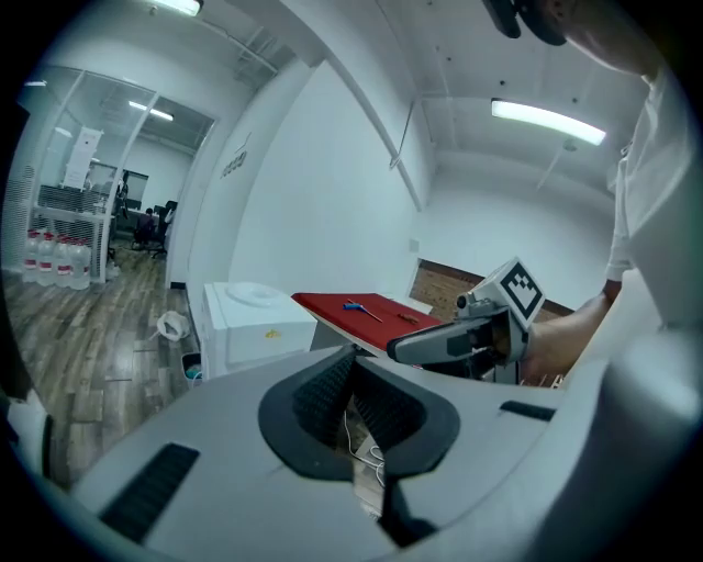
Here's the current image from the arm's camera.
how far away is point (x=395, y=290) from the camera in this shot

2.38 m

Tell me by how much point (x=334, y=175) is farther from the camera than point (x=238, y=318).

0.59 m

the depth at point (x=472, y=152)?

1.73 m

